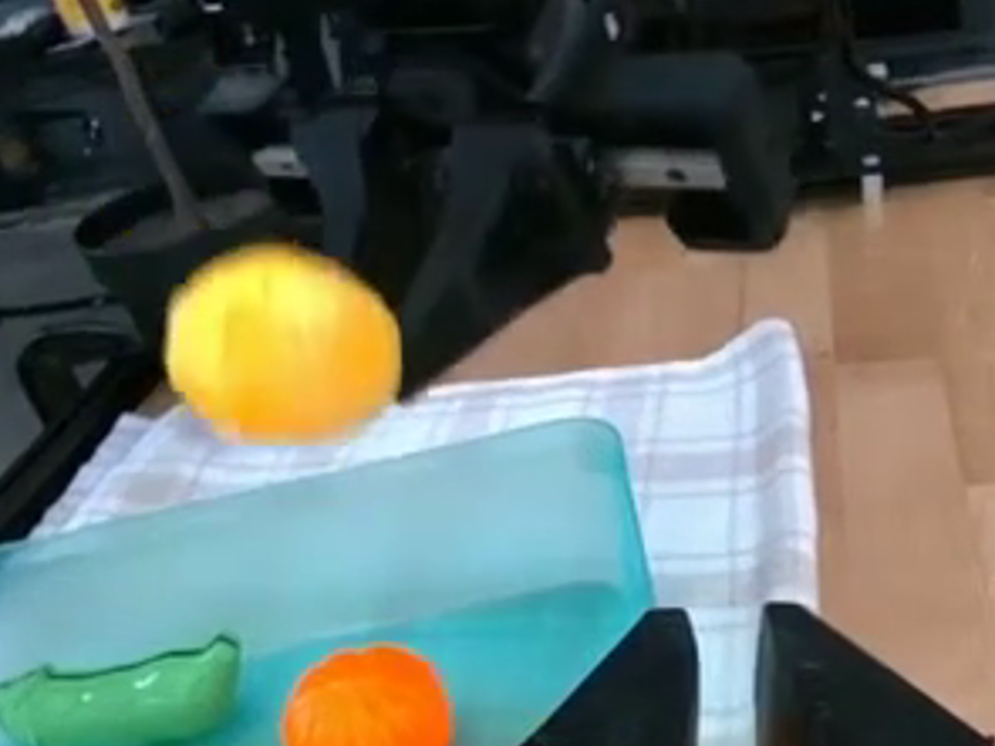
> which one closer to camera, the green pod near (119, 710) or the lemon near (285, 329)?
the lemon
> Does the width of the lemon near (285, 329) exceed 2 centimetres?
yep
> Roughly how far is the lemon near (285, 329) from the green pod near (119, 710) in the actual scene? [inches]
about 7.6 inches
